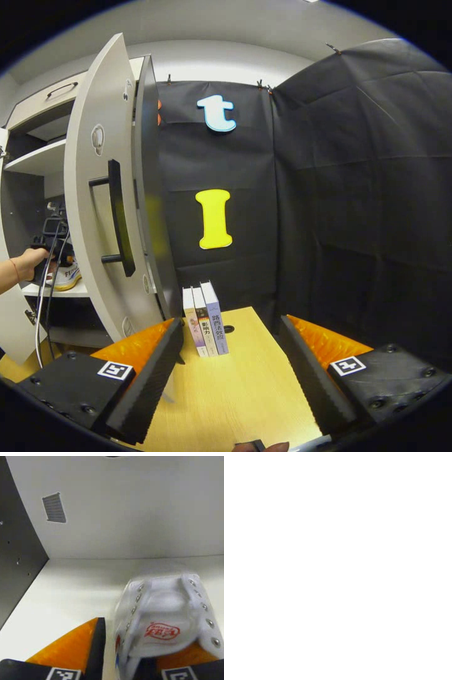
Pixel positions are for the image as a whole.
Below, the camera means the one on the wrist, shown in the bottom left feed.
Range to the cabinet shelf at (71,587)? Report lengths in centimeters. 26.1 centimeters.
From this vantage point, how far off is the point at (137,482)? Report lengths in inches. 7.3 inches.
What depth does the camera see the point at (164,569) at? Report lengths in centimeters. 24.9 centimeters.
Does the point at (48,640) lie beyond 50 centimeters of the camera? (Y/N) N.
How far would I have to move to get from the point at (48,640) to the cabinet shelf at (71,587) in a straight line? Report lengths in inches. 3.5 inches.
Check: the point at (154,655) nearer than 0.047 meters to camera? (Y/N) N.
